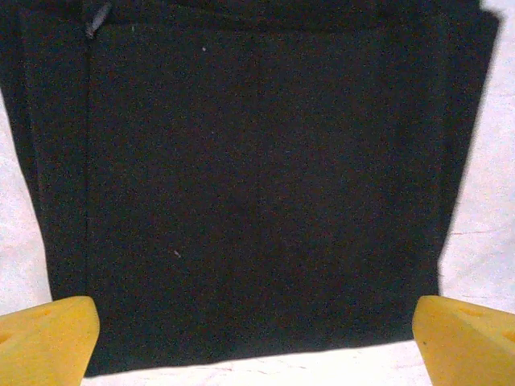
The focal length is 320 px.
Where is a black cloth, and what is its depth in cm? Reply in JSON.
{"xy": [242, 169], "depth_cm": 17.9}
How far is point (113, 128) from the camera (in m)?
0.167
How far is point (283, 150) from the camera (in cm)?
18.0
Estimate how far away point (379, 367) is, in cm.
22.0
